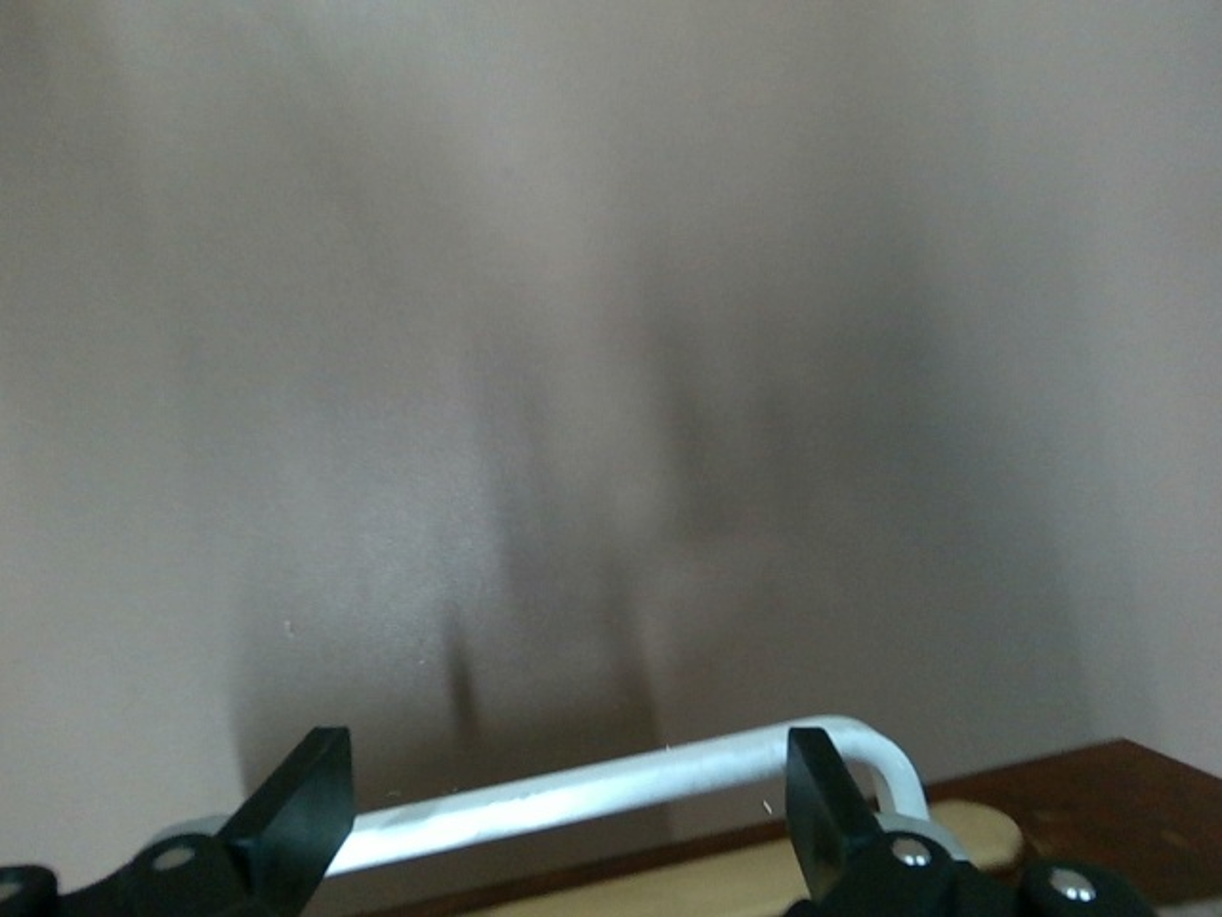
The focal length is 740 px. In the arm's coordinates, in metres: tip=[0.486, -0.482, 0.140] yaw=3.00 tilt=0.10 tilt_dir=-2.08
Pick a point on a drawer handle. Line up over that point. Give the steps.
Drawer handle: pixel (611, 789)
Where the gripper would land: (580, 618)
Offset right in the picture ≈ 0.009 m
Offset up in the picture ≈ -0.016 m
Picture right, in the arm's axes = (cos(yaw), sin(yaw)) = (cos(3.00), sin(3.00)) = (-0.990, 0.141)
Picture up, in the arm's axes = (-sin(yaw), cos(yaw)) = (-0.141, -0.990)
Move = offset right × picture right + offset up × picture up = 0.009 × (-0.990, 0.141) + (-0.016) × (-0.141, -0.990) = (-0.007, 0.017) m
New position = tip + move = (0.486, -0.482) + (-0.007, 0.017) = (0.479, -0.465) m
Distance to move = √((-0.007)² + 0.017²) = 0.018 m
Lined up before the move (within 0.02 m)? 0.018 < 0.02, so yes
